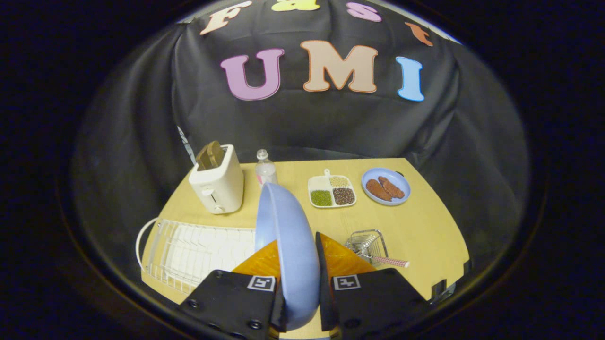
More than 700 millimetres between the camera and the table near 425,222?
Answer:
No.
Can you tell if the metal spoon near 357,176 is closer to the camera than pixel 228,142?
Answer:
Can't see any metal spoon.
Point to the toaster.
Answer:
218,182
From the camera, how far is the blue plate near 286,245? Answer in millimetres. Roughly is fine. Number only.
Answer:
84
